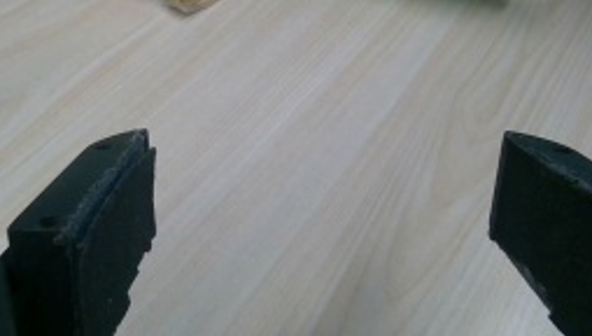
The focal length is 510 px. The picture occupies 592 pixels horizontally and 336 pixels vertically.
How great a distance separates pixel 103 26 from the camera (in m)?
0.239

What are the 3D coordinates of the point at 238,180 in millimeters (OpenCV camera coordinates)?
(-22, 5, 194)

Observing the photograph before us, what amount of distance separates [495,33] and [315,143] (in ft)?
0.391

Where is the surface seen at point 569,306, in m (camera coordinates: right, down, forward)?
(0.044, 0.022, 0.084)

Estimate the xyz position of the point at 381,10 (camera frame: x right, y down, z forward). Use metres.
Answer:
(0.044, -0.082, 0.260)

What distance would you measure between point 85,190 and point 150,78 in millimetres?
154

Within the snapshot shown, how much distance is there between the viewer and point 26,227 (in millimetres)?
67

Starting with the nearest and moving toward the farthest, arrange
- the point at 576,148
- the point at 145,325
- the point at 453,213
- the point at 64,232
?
1. the point at 64,232
2. the point at 145,325
3. the point at 453,213
4. the point at 576,148

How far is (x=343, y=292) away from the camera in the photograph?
172 mm

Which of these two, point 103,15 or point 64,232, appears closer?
point 64,232

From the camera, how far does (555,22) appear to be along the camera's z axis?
26.4cm

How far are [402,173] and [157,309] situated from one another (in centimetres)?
10.3

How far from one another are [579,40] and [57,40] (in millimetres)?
258

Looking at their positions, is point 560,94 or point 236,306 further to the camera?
point 560,94

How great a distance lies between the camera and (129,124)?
20.6 centimetres

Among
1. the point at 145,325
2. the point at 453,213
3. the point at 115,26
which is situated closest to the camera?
the point at 145,325

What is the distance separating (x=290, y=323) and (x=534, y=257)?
0.091 m

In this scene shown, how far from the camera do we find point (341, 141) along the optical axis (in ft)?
0.684

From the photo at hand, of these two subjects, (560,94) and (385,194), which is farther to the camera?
(560,94)

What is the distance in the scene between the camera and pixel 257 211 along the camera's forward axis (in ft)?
0.613

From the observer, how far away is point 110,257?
0.260 feet

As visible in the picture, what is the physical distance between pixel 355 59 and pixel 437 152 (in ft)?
0.201

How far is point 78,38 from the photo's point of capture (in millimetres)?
234
